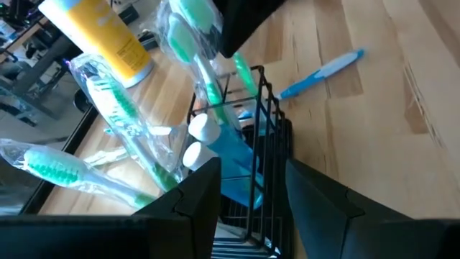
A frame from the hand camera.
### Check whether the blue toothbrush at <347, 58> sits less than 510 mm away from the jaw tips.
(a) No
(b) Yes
(b) Yes

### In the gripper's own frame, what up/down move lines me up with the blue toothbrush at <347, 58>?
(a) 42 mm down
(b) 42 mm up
(b) 42 mm up

